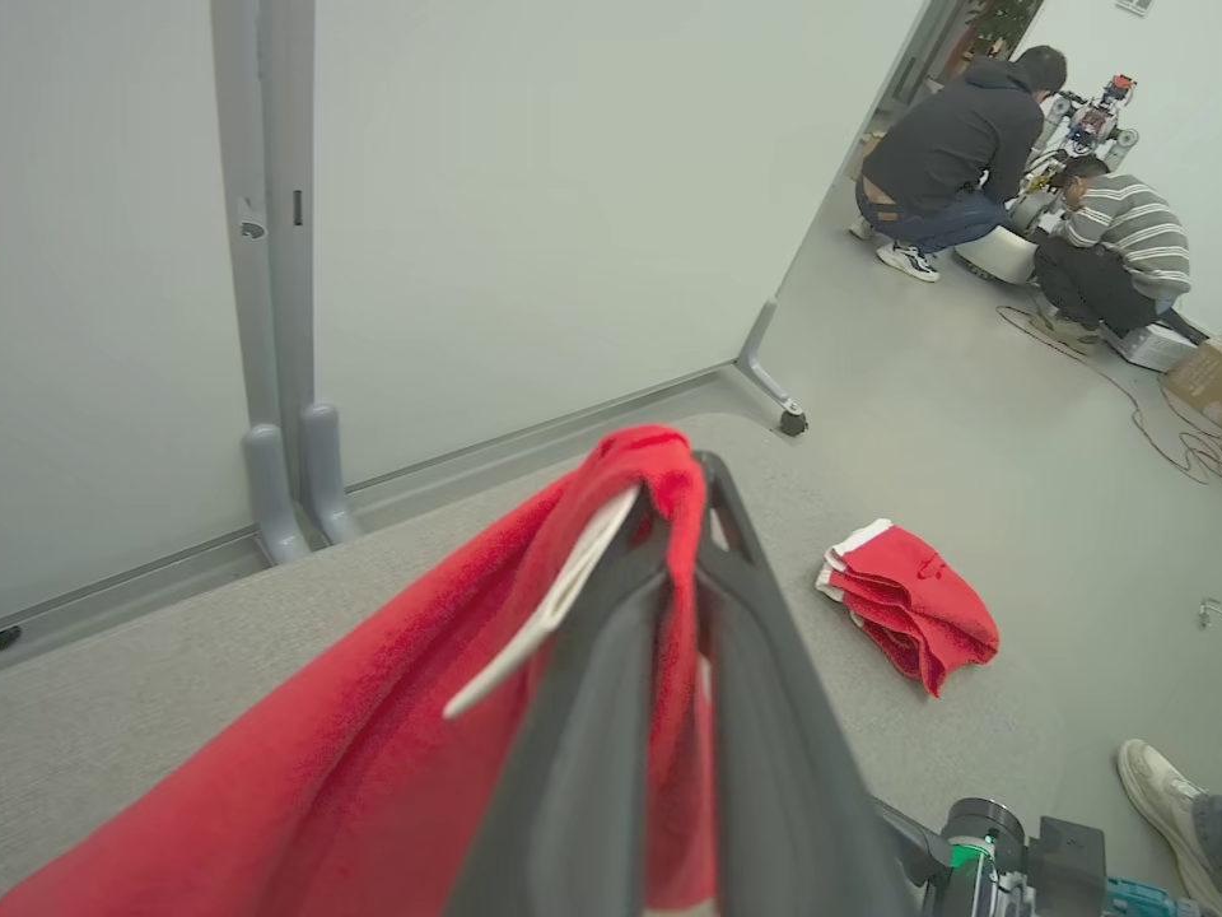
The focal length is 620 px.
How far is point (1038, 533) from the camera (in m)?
1.503
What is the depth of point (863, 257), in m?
2.558
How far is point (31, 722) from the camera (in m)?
0.322
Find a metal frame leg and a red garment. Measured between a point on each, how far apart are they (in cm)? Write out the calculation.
Metal frame leg: at (775, 390), depth ≈ 146.1 cm
Red garment: at (917, 606), depth ≈ 54.0 cm
Offset in the image plane ≈ 26.6 cm
Depth offset = 146.1 − 54.0 = 92.1 cm
Distance = √(offset in the image plane² + depth offset²) = √(26.6² + 92.1²) = 95.9 cm
